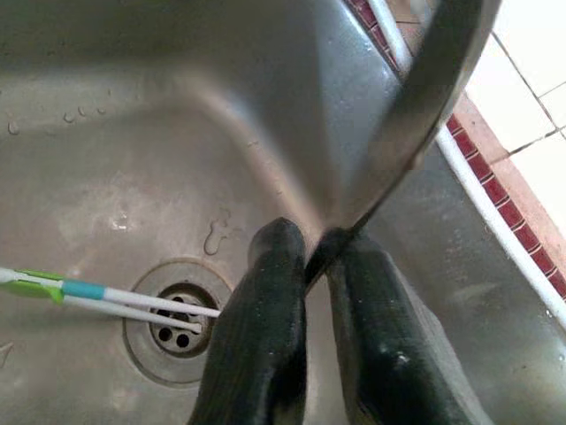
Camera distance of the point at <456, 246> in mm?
252 mm
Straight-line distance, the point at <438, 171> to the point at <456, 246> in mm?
57 mm
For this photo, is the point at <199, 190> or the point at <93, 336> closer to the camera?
the point at <93, 336>
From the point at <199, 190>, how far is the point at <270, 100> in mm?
96 mm
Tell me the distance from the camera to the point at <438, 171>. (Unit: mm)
240 mm
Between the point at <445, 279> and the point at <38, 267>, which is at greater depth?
the point at <445, 279>
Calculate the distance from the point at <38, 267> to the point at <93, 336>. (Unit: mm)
51 mm
